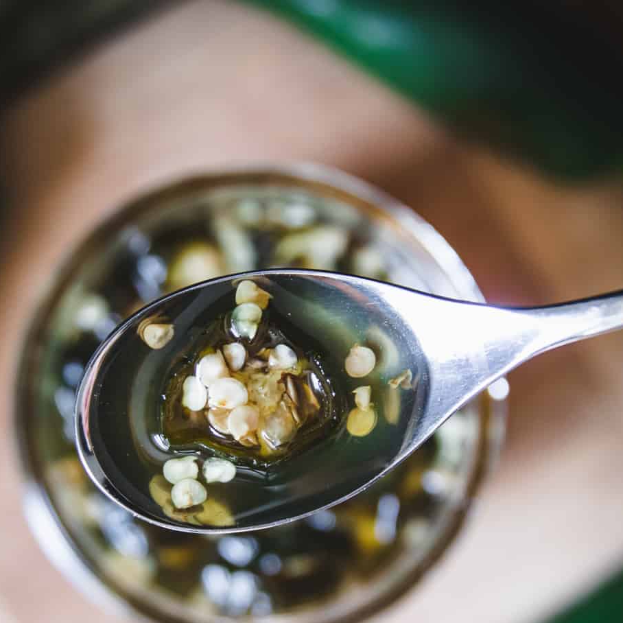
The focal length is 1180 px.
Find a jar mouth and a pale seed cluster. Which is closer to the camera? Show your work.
Jar mouth: pixel (62, 466), depth: about 17.4 cm
Pale seed cluster: pixel (250, 382), depth: about 14.3 cm
Depths: 14.3 < 17.4
Closer to the camera: pale seed cluster
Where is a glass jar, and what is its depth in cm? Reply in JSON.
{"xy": [276, 557], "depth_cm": 17.4}
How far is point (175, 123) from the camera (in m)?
0.18
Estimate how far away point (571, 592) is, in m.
0.19
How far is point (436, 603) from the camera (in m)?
0.18
